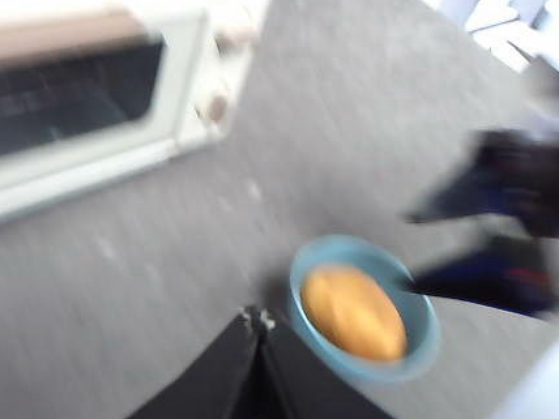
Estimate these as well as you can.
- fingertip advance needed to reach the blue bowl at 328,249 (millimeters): 357
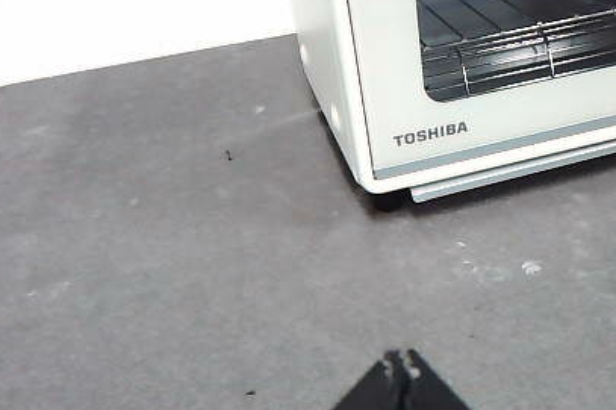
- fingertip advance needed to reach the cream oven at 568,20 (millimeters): 275
